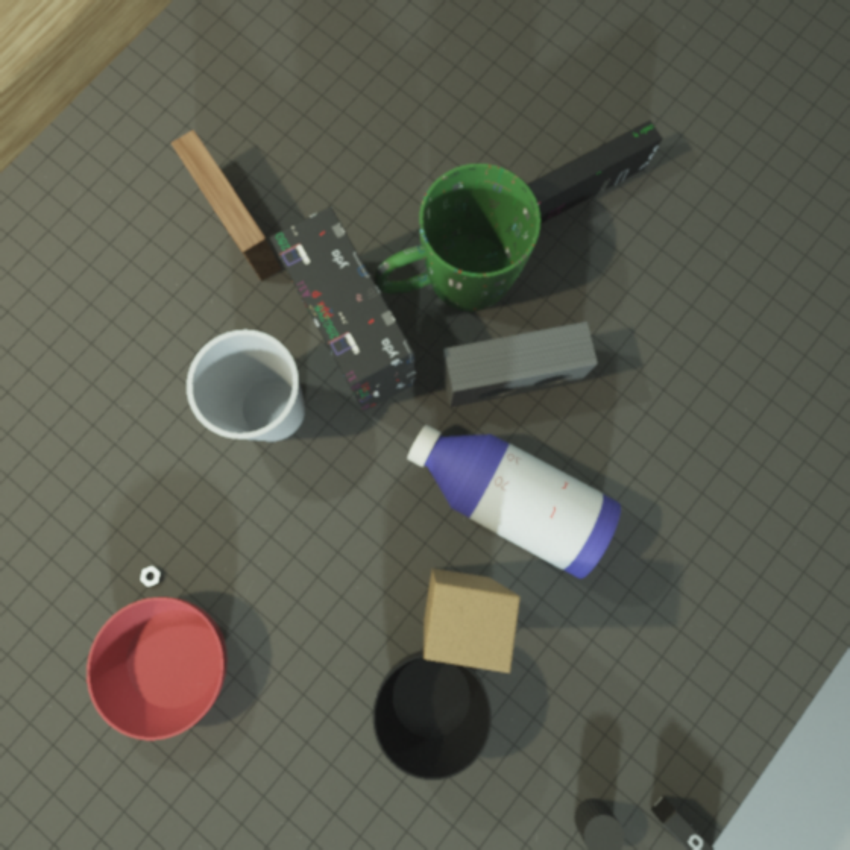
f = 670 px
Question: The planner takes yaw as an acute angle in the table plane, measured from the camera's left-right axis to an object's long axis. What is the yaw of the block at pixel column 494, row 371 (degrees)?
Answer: 11

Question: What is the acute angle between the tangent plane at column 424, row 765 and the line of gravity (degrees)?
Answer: 4

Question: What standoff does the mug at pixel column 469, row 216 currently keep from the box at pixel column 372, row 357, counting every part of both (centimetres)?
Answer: 0.5

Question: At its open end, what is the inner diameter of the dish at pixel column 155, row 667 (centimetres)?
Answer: 9.4

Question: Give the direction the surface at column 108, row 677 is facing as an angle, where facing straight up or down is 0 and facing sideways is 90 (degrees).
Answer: 72

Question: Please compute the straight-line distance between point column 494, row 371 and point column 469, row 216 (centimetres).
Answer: 14.4

